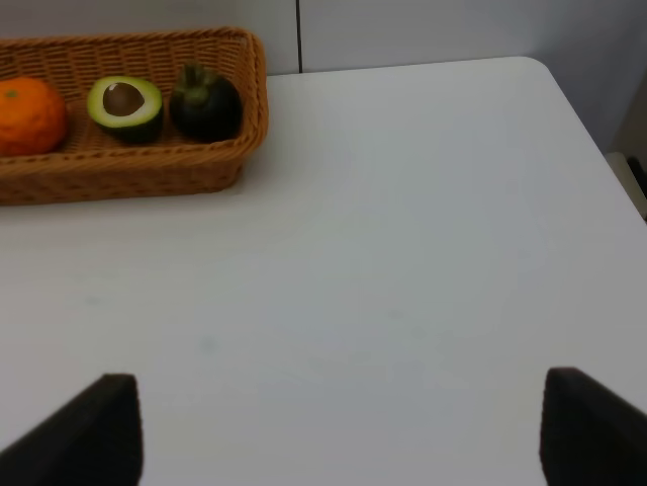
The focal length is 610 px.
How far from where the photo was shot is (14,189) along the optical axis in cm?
50.9

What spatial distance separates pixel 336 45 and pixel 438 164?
0.19m

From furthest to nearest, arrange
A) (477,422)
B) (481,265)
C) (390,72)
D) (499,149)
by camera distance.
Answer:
(390,72)
(499,149)
(481,265)
(477,422)

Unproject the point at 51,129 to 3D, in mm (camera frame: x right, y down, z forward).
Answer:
(-231, -99, 524)

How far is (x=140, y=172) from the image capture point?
0.50 m

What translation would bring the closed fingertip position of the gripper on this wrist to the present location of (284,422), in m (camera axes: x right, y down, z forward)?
(-0.029, 0.084, 0.277)

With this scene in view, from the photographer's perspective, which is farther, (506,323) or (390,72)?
(390,72)

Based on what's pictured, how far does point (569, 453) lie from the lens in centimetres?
10.7

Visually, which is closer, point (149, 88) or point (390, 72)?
point (149, 88)

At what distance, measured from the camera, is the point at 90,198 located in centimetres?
53.6

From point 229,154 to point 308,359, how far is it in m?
0.18

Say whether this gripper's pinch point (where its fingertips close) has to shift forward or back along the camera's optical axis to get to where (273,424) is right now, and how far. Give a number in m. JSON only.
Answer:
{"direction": "forward", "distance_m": 0.276}

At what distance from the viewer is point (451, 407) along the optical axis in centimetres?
40.0

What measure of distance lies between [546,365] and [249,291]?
0.22 m

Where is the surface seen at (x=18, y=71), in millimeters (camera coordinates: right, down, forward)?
(-299, -172, 607)

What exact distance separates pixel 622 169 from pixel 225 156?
546 mm

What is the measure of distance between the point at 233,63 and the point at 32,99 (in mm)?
194

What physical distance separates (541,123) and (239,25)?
0.32 meters

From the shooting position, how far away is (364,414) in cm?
39.9

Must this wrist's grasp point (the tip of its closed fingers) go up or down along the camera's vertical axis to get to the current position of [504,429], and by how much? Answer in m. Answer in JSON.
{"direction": "down", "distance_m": 0.085}

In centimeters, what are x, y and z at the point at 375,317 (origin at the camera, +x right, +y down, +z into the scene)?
(3.9, 5.3, 45.0)

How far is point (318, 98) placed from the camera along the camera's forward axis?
642mm

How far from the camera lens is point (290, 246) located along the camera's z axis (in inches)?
19.70

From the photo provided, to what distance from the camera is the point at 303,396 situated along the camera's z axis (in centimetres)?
40.8

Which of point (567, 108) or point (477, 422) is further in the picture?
point (567, 108)

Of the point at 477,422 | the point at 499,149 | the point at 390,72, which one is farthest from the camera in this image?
the point at 390,72

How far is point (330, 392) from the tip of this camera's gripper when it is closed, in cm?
29.8
